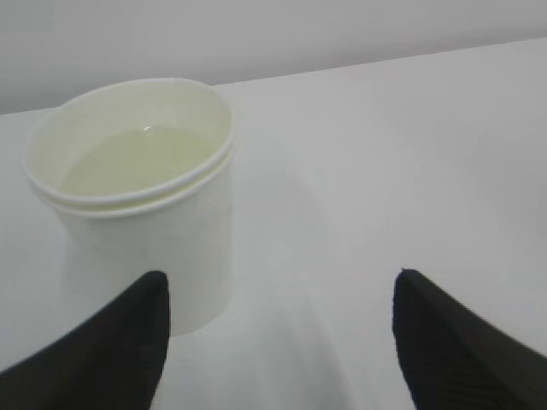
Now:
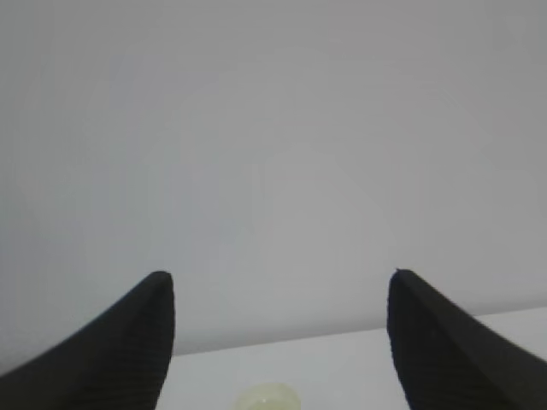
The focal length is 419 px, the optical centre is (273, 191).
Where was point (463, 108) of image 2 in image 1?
out of view
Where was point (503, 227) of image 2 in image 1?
out of view
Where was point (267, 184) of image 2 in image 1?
out of view
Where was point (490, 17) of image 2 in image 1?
out of view
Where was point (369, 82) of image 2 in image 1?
out of view
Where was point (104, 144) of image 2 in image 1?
out of view
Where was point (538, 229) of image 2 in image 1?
out of view
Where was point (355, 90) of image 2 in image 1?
out of view
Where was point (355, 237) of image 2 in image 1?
out of view
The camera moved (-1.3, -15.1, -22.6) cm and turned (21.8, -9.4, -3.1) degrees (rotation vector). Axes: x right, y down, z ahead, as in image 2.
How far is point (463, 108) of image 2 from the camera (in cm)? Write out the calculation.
Same point in image 1: out of view, so can't triangulate
Estimated depth: about 51.8 cm
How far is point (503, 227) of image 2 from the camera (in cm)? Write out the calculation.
Same point in image 1: out of view, so can't triangulate
Estimated depth: about 58.8 cm
